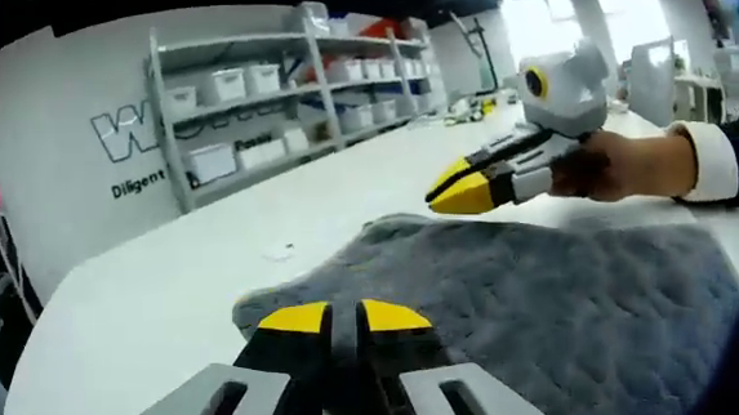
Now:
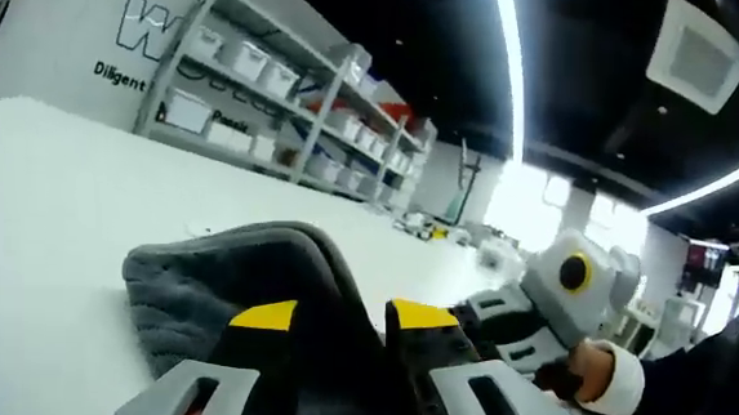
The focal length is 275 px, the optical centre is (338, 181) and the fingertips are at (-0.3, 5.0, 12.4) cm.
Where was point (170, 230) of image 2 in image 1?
[256, 265]
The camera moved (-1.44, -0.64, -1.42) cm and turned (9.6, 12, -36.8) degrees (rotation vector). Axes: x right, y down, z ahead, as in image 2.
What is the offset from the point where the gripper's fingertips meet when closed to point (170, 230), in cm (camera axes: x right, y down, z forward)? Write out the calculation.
Same point in image 1: (256, 265)
Lens distortion: too large to triangulate
Depth by eye ≈ 26.1 cm
Right of the camera ≈ -18.7 cm
Down from the camera ≈ 5.5 cm
From the fingertips = (right, down, depth) - fingertips = (-18.7, 5.5, 26.1) - (-0.3, 5.0, 12.4) = (-18.4, 0.5, 13.7) cm
Would closing now pinch that exact spot? no
